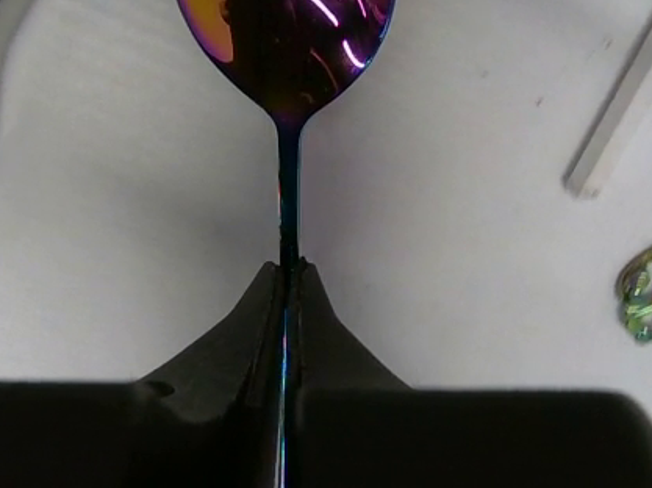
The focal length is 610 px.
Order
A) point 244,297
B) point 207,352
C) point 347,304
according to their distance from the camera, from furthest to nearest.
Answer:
point 347,304, point 244,297, point 207,352

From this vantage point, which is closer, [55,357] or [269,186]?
[269,186]

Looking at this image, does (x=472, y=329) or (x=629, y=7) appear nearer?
(x=629, y=7)

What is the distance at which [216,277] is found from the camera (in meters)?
0.158

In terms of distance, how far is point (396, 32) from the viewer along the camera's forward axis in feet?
0.401

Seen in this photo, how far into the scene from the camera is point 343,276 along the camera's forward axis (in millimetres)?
158

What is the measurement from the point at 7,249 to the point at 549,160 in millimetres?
134

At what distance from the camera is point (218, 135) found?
0.136 metres

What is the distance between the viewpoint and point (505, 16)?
12.0cm

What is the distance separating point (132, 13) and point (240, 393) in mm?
84

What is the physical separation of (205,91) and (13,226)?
0.062 metres

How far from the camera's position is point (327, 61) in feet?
0.357

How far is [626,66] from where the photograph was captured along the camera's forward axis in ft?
0.415

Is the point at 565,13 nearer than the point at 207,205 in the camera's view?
Yes

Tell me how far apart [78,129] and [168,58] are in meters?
0.027

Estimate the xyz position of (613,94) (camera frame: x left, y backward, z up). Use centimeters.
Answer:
(-6.2, -13.0, 3.2)

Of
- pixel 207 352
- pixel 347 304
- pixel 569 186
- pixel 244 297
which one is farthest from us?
pixel 347 304

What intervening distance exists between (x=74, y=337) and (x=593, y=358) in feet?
0.476

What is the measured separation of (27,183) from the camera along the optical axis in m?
0.143

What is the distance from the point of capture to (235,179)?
142mm

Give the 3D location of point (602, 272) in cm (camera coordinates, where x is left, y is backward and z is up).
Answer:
(-7.0, -15.7, -0.7)

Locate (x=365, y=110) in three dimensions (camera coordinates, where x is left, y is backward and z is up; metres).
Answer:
(-0.008, -0.132, 0.029)

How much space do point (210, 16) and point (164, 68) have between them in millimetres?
26
